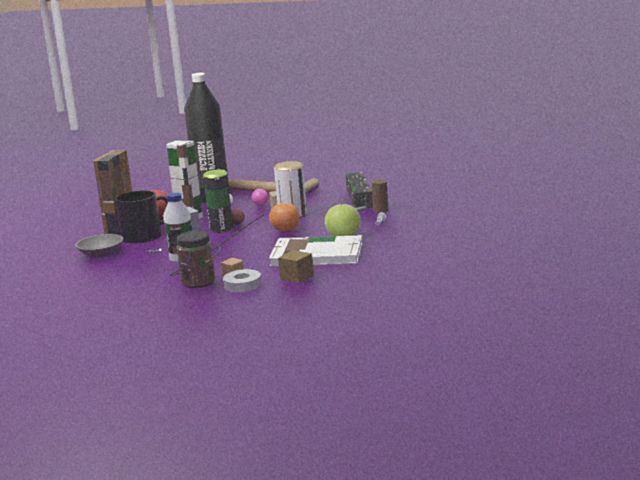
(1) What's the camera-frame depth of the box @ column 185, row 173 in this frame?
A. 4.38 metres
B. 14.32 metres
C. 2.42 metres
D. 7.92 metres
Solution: C. 2.42 metres
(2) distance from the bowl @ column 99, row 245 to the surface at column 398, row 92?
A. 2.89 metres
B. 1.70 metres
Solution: B. 1.70 metres
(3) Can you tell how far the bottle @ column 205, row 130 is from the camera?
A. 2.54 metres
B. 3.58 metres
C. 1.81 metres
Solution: A. 2.54 metres
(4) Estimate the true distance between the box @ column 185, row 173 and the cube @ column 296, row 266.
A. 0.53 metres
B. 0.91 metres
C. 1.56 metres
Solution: A. 0.53 metres
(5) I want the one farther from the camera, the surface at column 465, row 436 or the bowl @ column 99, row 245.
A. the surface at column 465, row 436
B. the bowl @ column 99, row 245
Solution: B. the bowl @ column 99, row 245
